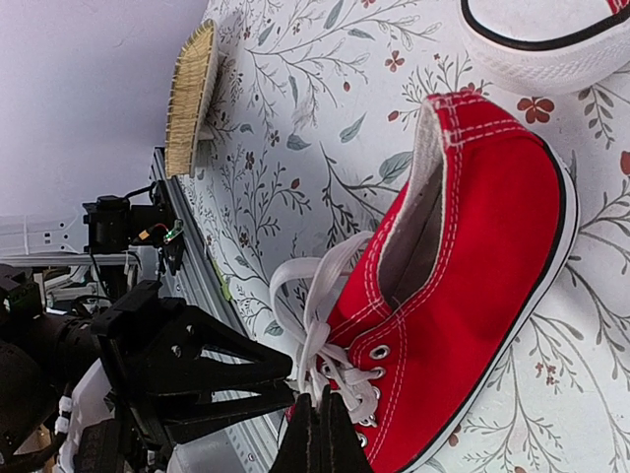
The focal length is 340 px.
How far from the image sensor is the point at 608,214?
0.322 feet

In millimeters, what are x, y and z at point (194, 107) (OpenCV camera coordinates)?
(-173, -179, 434)

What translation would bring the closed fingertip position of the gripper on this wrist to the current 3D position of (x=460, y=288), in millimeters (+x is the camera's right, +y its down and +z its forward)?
(51, -33, 21)

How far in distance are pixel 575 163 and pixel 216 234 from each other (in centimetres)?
35.1

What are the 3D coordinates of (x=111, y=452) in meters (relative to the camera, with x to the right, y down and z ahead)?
(-0.085, 0.090, 0.100)

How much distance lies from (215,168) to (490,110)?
1.147 feet

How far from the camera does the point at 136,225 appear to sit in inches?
19.01

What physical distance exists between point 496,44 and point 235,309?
13.42 inches

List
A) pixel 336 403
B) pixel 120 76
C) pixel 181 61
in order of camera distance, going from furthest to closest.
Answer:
pixel 120 76
pixel 181 61
pixel 336 403

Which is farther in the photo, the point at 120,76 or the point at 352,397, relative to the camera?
the point at 120,76

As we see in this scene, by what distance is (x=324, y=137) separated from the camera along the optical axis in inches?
9.14

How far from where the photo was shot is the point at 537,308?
0.122 m

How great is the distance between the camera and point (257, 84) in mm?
309

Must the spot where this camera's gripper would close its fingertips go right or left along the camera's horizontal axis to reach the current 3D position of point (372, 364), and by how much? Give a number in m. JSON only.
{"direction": "right", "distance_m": 0.023}

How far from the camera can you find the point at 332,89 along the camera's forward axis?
0.740 feet

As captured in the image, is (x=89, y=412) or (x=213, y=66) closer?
(x=89, y=412)

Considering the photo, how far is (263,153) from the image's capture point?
297mm

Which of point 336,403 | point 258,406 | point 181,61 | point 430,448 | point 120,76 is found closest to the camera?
point 336,403

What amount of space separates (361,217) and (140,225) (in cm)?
41.7

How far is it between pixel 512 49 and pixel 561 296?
0.325 feet

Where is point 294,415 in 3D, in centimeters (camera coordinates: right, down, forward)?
(-0.6, 4.7, 7.8)

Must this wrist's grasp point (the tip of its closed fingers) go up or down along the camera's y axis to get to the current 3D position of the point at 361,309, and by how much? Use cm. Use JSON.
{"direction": "up", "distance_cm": 2.3}

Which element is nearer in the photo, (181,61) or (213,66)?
(213,66)

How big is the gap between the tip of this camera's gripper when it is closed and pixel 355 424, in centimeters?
7.8

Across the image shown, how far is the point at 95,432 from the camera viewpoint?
109 millimetres

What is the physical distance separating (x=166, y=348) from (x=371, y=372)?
11.0 cm

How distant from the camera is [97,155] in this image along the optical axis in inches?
23.39
